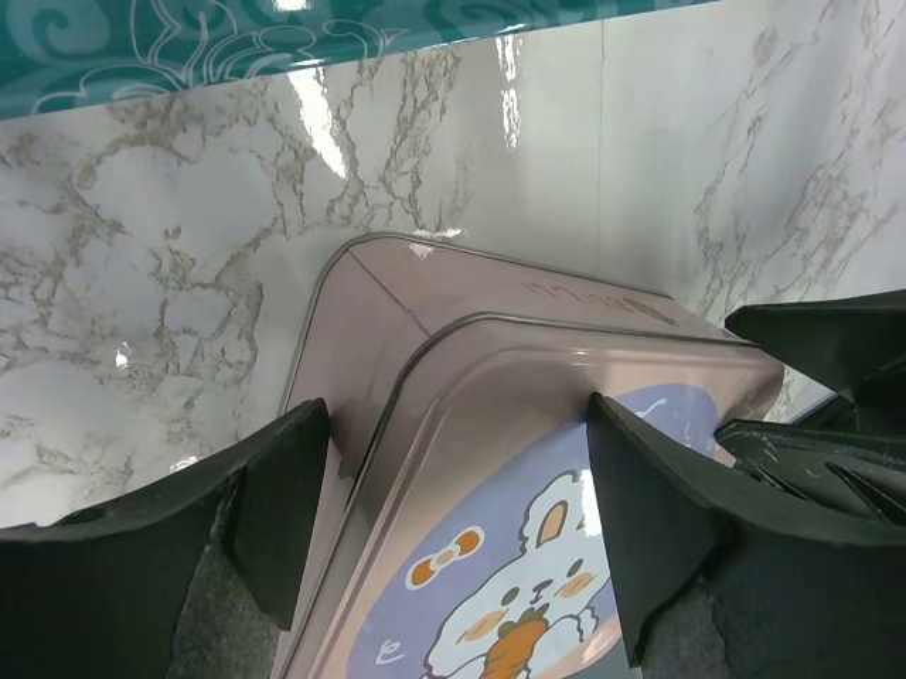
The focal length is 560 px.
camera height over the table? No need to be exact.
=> 15 cm
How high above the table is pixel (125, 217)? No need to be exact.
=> 0 cm
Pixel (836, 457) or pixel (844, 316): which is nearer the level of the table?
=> pixel (844, 316)
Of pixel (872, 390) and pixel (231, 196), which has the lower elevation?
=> pixel (231, 196)
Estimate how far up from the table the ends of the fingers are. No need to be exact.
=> 5 cm
